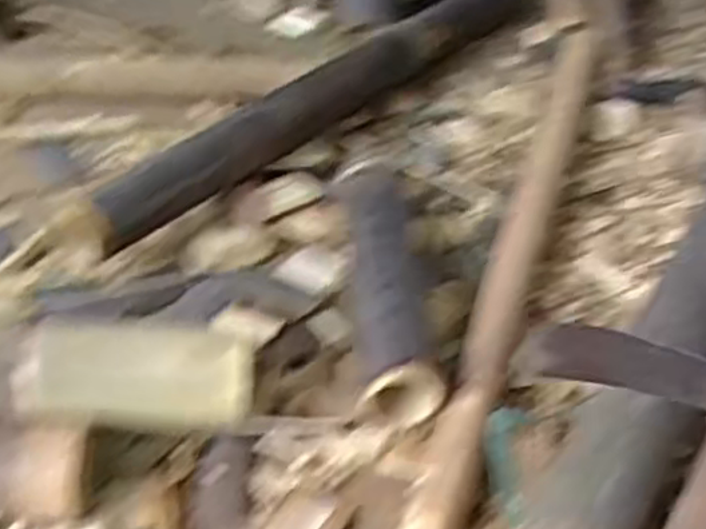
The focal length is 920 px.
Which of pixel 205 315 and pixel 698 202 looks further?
pixel 698 202

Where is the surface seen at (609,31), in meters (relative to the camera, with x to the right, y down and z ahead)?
(0.295, -0.268, 1.053)

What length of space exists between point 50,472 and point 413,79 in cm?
58.7

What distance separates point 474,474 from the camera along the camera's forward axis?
600 millimetres

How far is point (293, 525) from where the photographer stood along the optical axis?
1.893 feet

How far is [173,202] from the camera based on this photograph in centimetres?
77.2

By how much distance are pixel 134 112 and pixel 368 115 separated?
227 mm

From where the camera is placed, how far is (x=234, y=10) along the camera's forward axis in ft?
3.57

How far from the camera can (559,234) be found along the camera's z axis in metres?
0.81

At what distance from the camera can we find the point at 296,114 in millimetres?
860

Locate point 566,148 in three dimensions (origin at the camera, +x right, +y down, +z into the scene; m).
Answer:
(0.213, -0.115, 0.908)

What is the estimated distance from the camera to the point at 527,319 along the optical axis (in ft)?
2.35

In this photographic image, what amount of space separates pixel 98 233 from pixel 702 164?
0.53 m

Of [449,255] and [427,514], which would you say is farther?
[449,255]

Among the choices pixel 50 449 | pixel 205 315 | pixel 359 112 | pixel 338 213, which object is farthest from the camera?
pixel 359 112

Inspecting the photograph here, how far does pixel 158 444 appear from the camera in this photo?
2.012ft

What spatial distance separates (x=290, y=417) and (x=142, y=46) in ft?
1.72

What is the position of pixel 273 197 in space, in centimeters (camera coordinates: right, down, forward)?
(-7.0, -5.9, 81.3)

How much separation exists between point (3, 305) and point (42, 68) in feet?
1.09

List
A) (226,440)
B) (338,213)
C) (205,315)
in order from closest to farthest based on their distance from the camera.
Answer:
(226,440), (205,315), (338,213)

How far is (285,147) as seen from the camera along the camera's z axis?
0.86 metres

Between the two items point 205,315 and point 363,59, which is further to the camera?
point 363,59

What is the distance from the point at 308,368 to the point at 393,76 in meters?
0.41
